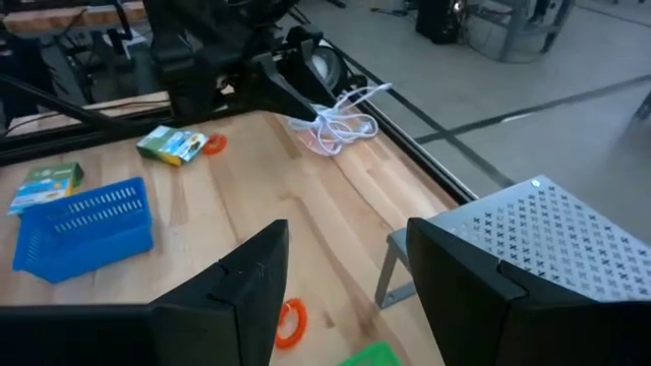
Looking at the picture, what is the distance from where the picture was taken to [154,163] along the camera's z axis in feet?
2.041

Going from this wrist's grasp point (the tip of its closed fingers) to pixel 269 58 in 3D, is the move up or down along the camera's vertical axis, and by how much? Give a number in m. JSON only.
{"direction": "up", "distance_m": 0.136}

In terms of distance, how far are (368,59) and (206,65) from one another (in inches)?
120.87

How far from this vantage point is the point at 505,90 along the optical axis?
267.6 centimetres

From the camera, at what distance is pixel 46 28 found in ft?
4.232

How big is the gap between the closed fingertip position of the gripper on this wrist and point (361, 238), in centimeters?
39.6

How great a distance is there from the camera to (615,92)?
2.679 m

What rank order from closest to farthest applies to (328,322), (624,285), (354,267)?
(624,285) < (328,322) < (354,267)

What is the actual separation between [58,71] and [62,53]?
0.106m

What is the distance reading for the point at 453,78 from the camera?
111.13 inches

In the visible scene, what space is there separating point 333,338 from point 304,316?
0.042 m

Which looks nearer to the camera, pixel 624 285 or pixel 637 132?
pixel 624 285

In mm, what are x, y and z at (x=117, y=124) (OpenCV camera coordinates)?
(-409, -113, 656)

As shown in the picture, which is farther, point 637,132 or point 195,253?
point 637,132

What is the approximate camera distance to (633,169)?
6.473ft

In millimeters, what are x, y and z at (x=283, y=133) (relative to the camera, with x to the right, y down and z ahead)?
(-84, -99, 697)

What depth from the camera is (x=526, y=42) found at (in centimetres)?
327.6

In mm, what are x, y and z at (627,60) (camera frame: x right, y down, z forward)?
(2850, -1130, 3085)

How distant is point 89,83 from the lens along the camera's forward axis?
156.4 cm

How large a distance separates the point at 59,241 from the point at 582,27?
196.29 inches

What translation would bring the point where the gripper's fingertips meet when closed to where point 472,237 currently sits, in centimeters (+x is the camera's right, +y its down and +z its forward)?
(14.0, 3.8, 22.4)

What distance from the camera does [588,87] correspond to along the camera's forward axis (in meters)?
2.718

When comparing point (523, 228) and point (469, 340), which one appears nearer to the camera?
point (469, 340)

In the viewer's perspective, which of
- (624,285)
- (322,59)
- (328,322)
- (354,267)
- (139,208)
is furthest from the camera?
(322,59)

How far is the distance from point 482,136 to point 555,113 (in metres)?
0.725

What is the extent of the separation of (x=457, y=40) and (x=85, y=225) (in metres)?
3.680

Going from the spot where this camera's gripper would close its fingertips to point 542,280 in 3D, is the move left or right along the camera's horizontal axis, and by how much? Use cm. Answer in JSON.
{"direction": "right", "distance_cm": 3.4}
